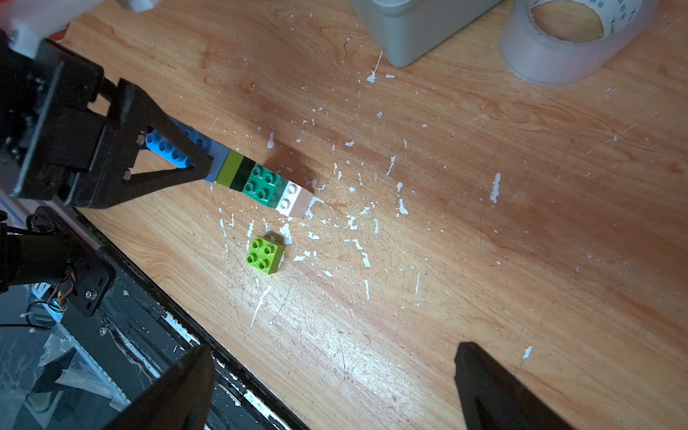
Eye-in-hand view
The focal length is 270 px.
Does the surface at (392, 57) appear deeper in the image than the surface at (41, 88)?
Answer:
Yes
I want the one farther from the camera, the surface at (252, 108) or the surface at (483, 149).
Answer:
surface at (252, 108)
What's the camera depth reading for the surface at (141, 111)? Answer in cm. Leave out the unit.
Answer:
15
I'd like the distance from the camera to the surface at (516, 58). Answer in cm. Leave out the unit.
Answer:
26
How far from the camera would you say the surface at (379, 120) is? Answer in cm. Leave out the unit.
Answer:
30
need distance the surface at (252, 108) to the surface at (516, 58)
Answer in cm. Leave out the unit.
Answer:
30
